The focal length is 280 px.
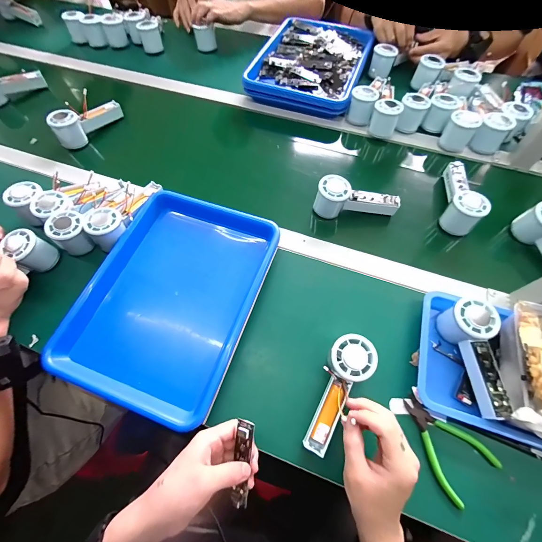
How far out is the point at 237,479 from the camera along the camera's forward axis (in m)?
0.297

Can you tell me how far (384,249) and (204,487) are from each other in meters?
0.573

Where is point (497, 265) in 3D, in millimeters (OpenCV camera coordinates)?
(457, -12, 561)

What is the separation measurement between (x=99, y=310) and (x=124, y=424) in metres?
0.456

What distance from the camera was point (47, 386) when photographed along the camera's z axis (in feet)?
1.769

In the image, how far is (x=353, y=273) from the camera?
0.483 m

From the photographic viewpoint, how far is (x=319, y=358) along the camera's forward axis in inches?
16.82

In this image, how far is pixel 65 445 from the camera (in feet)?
1.759

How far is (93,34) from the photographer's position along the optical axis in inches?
32.10

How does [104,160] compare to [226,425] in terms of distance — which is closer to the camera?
[226,425]

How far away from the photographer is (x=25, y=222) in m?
0.524

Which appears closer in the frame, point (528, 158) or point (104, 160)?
point (528, 158)

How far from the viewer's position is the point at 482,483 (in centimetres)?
34.5

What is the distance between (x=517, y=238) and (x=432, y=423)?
378mm

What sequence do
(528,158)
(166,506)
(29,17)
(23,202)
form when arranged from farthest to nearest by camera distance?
(29,17), (528,158), (23,202), (166,506)

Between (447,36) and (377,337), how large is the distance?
29.67 inches

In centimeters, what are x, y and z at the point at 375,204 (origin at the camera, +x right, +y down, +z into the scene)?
(19.1, -12.2, 51.1)

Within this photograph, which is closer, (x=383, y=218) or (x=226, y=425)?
(x=226, y=425)

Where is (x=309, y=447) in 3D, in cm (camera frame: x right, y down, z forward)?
(4.8, 21.7, 34.2)

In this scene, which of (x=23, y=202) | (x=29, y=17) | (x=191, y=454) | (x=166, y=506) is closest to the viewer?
(x=166, y=506)

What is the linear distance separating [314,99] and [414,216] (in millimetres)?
352

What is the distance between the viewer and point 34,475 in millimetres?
507

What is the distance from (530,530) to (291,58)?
954 mm
